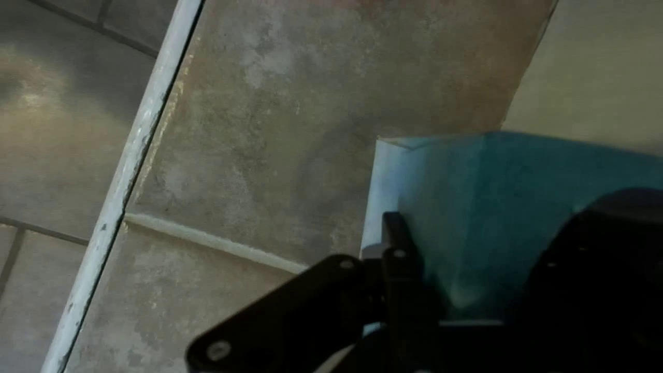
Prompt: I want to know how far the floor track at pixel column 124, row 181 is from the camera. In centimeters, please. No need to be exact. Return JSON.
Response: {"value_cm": 25}

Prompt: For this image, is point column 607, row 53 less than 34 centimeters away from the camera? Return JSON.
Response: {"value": true}

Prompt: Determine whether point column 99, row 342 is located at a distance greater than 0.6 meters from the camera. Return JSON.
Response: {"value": false}

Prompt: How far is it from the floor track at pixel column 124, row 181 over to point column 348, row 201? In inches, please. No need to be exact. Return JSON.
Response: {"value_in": 6}

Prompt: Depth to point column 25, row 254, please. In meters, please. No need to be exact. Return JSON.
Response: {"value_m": 0.57}

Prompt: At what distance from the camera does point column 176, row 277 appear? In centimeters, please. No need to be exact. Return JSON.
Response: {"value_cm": 27}

